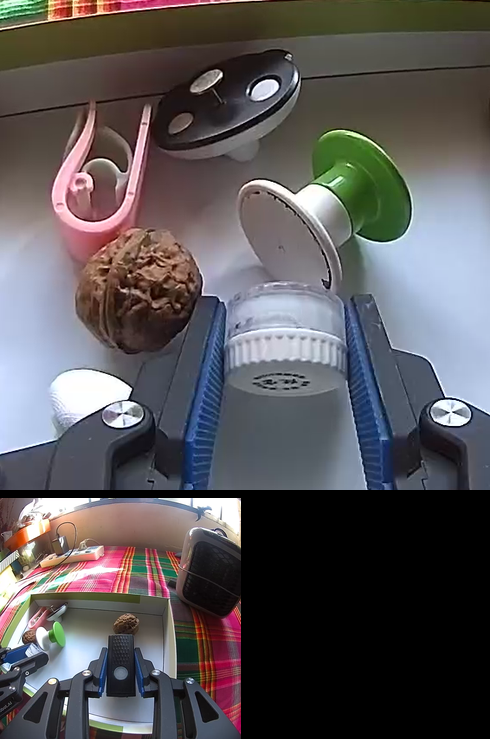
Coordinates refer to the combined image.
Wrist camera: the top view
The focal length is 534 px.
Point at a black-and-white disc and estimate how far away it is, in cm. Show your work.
Location: (227, 104)
Edge pixels: (159, 149), (299, 71)
Size in pixels = √((299 − 159)² + (149 − 71)²) = 160 px
Actual size ≈ 4.4 cm
Distance from the camera = focal length × actual size ÷ size in pixels = 534 × 4.4 ÷ 160 = 14.7 cm
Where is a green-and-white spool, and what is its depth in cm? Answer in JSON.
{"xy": [327, 208], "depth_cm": 12.4}
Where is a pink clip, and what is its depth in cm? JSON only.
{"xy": [101, 177], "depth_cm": 13.3}
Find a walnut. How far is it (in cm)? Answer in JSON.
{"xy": [137, 290], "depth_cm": 10.7}
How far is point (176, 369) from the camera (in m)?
0.091
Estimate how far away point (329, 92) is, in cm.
18.4
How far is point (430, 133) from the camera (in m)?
0.180
